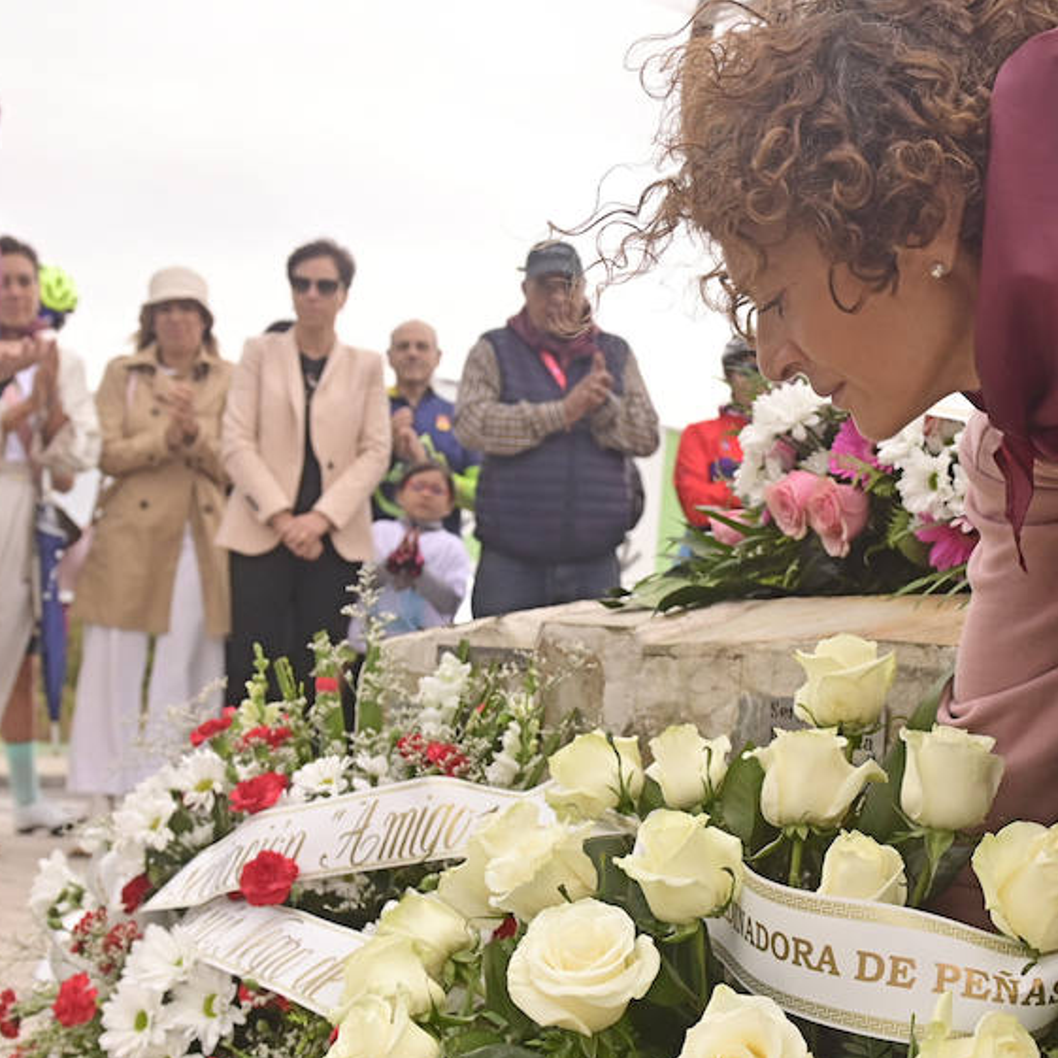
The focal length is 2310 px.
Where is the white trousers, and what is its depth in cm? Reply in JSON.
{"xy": [142, 691], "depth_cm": 488.3}
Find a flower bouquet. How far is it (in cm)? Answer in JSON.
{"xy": [206, 900], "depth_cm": 229.4}
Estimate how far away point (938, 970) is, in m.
1.68
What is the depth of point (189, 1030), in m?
2.21
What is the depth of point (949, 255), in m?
1.70
